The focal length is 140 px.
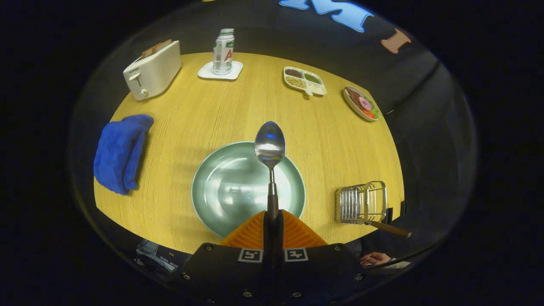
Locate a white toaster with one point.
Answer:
[152, 70]

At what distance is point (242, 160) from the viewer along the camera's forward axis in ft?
0.84

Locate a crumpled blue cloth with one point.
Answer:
(120, 153)

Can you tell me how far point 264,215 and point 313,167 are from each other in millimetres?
209

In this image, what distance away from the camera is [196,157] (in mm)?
239

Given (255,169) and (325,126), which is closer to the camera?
(255,169)

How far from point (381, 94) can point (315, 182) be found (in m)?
0.87

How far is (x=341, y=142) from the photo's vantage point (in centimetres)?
36.9

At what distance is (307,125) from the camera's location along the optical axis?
13.90 inches

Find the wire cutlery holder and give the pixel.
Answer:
[361,203]

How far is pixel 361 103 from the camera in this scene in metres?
0.47

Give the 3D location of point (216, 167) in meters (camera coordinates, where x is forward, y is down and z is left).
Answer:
(0.235, 0.027, 0.108)

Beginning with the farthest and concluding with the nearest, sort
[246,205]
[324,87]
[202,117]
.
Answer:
[324,87] → [202,117] → [246,205]

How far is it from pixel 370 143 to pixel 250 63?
1.870 feet

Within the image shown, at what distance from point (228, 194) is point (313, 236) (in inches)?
7.20

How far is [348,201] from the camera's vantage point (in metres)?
0.26

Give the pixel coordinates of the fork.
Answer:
(389, 228)

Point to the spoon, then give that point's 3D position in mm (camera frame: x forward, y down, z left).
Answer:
[270, 163], at (151, 12, 6)

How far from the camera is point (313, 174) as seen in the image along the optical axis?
30.1 cm

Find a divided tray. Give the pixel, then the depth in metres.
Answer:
[316,88], 0.428 metres

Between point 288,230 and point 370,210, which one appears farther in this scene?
point 370,210

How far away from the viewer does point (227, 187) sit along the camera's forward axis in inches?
9.12

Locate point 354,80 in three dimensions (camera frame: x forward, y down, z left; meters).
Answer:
(0.572, -0.489, -0.453)
